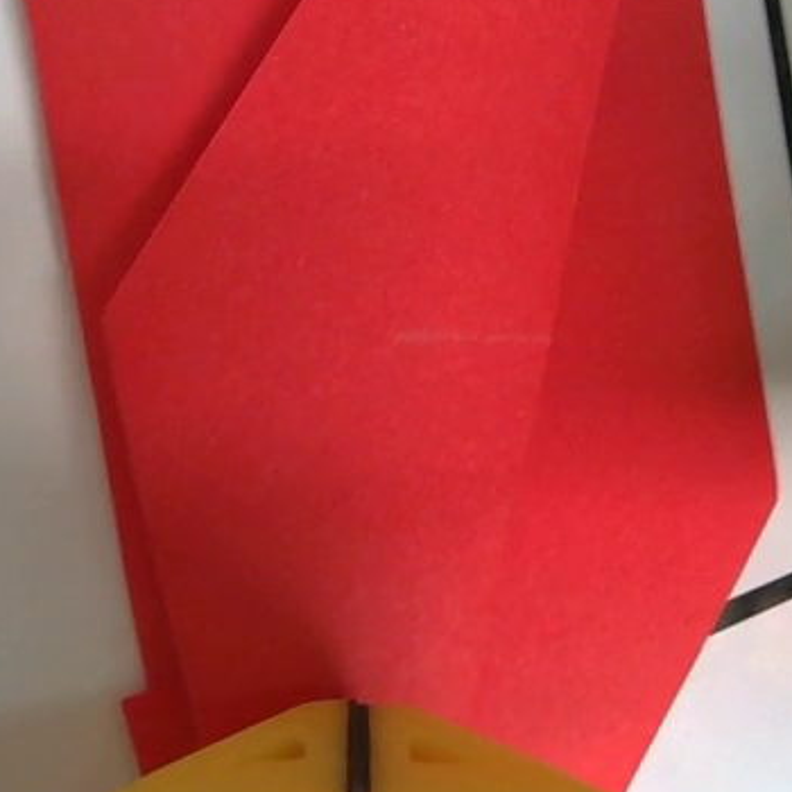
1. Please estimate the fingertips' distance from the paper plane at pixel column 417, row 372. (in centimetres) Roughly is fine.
4cm
